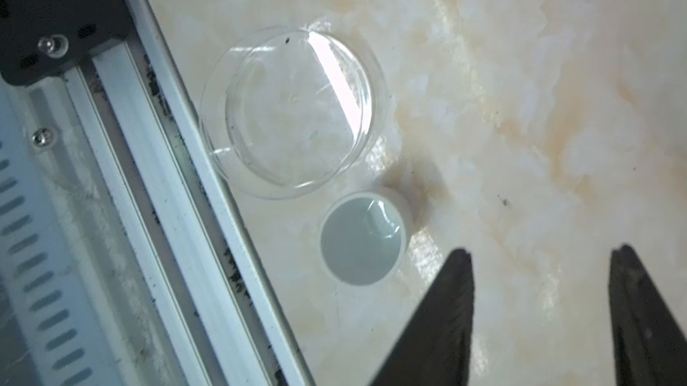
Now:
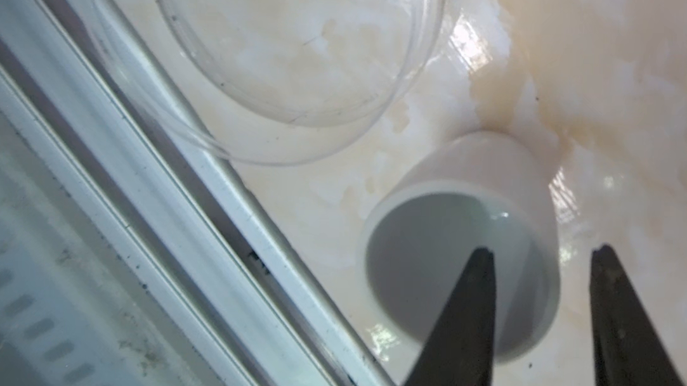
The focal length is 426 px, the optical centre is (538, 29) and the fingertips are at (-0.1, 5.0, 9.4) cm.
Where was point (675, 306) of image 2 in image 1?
[480, 290]
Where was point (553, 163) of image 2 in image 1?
[418, 206]
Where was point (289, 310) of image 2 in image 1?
[251, 317]
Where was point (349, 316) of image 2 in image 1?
[288, 319]
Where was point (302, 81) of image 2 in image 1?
[293, 162]
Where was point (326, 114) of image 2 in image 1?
[302, 180]
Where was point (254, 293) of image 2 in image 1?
[229, 302]
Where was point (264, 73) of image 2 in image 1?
[274, 157]
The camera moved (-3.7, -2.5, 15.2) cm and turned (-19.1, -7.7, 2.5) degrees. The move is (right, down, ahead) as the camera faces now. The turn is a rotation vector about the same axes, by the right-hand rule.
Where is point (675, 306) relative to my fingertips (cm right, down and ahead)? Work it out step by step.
Match in image 1: (480, 290)
Lens distortion: small
Without the rotation = (480, 290) rotated by (19.1, 7.7, -2.5) degrees = (549, 122)
Parallax in y = 122 - 306 = -184 px
Pixels from centre = 122 - 29 = 93 px
Depth = (focal length × move down - pixels from centre × move ahead) / parallax = (426 × (-2.5) - 93 × 15.2) / (-184) = (-1065 - 1413.6) / (-184) = -2478.6 / (-184) = 13.5 cm
Right of the camera ≈ 4.3 cm
Down from the camera ≈ 8.3 cm
Offset = (right, down, depth) - fingertips = (4.3, 8.3, 13.5) - (-0.1, 5.0, 9.4) = (4.4, 3.3, 4.1) cm
Would the fingertips close on that exact spot? no
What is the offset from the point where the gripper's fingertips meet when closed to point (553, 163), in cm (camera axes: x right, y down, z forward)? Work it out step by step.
Match in image 1: (418, 206)
Lens distortion: small, but non-square pixels can throw off triangulation
Depth ≈ 12.3 cm
Right of the camera ≈ 0.4 cm
Down from the camera ≈ 3.6 cm
Offset = (right, down, depth) - fingertips = (0.4, 3.6, 12.3) - (-0.1, 5.0, 9.4) = (0.5, -1.4, 2.9) cm
Would the fingertips close on that exact spot? no
